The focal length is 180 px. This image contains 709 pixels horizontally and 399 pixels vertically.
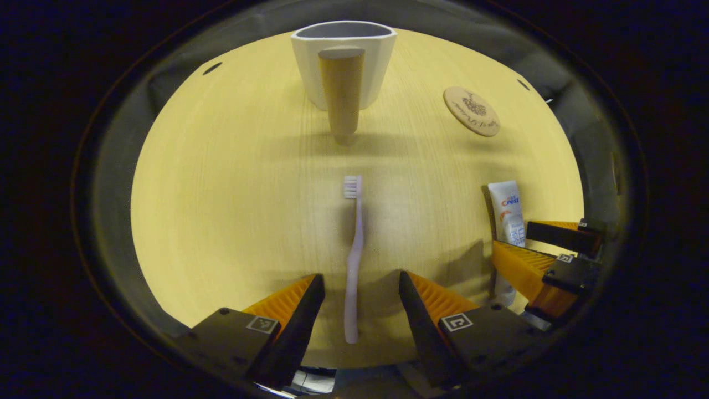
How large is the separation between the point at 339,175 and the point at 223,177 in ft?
0.389

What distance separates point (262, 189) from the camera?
14.0 centimetres

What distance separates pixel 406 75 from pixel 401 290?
0.278 m

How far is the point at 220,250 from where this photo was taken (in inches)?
5.19

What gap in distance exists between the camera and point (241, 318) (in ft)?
0.199

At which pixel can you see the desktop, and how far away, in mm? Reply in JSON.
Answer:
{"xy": [221, 194], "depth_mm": 137}

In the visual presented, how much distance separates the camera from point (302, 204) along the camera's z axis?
0.141m

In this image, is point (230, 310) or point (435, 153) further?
point (435, 153)

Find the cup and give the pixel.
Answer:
[344, 63]

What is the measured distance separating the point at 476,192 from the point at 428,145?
0.242 ft

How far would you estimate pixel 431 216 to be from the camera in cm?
14.7

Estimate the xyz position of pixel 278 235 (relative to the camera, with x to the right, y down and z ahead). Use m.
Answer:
(-0.065, 0.029, 0.137)

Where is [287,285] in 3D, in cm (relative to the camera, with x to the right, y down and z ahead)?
(-6.1, 8.0, 13.3)

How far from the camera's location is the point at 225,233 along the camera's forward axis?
0.134m

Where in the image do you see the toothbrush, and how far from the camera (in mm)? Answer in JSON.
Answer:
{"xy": [353, 260], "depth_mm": 134}

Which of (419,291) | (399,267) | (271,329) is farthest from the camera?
(399,267)

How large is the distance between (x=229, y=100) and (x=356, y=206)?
23.3cm

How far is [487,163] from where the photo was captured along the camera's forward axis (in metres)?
0.161

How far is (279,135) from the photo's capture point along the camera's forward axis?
0.146 m

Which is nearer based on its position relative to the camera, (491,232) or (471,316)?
(471,316)
